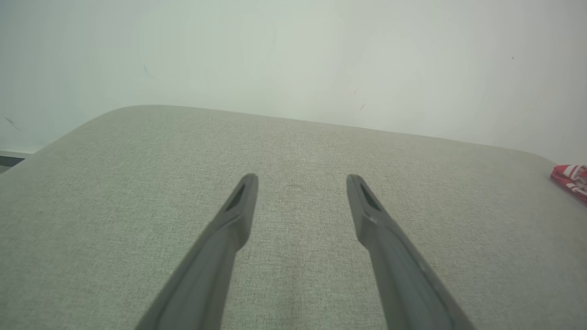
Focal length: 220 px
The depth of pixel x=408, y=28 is 21 in.
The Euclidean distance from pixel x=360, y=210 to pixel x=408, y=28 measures 26 in.
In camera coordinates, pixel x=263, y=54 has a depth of 22 in.
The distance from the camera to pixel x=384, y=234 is 3 in.
